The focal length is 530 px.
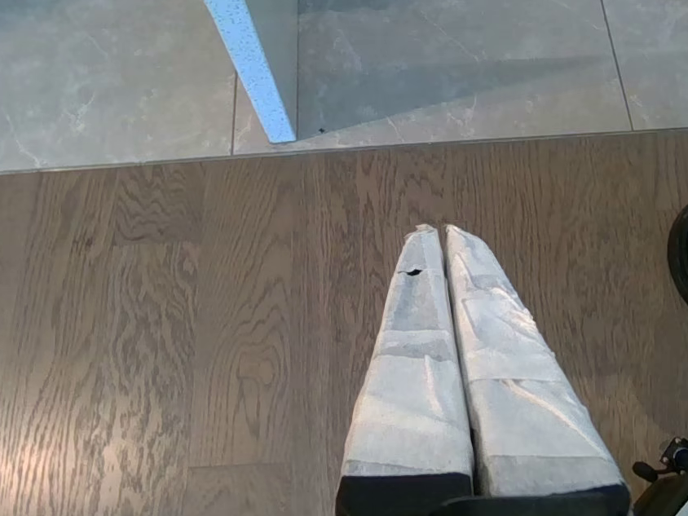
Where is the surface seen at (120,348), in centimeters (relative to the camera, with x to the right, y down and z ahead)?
(-30.5, 12.5, 76.3)

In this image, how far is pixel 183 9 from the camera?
993mm

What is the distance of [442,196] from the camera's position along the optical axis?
0.79 metres

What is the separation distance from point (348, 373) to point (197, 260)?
278mm

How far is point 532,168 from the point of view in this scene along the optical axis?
0.79 m

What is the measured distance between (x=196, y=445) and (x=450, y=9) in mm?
803

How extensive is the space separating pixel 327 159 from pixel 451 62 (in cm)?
27.0

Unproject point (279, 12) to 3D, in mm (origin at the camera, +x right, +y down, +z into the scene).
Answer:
(-91, -354, 789)

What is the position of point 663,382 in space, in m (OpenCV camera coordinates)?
(0.419, 0.164, 0.656)

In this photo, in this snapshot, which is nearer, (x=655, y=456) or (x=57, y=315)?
(x=655, y=456)

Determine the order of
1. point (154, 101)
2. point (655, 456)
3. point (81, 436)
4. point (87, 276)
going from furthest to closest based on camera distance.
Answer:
point (154, 101) → point (87, 276) → point (81, 436) → point (655, 456)

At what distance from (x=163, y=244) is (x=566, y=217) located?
0.60 m

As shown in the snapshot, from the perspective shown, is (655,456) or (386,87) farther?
(386,87)

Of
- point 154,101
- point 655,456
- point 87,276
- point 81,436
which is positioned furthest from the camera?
point 154,101

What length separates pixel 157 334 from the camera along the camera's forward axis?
763mm

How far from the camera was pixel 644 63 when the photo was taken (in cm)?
83.6

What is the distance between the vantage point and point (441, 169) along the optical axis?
0.81 m

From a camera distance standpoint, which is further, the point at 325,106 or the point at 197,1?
the point at 197,1

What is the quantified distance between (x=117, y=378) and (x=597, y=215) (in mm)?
714

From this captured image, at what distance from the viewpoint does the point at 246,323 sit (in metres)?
0.75

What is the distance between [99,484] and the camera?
69.8 cm

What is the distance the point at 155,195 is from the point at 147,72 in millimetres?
243

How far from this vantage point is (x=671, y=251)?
704 millimetres
